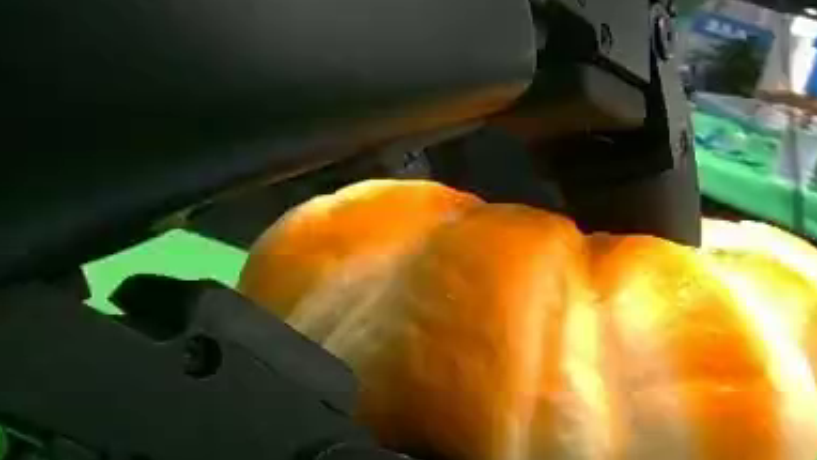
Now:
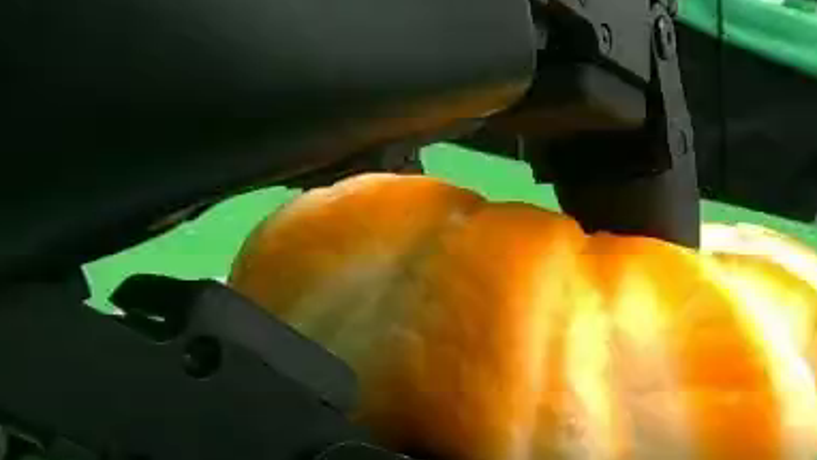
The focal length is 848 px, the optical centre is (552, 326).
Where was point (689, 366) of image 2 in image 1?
moved
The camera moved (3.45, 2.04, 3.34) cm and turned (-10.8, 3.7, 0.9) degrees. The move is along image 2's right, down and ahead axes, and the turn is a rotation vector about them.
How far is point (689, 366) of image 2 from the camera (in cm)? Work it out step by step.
In image 1: it moved, so can't triangulate
Depth by eye ≈ 12.9 cm
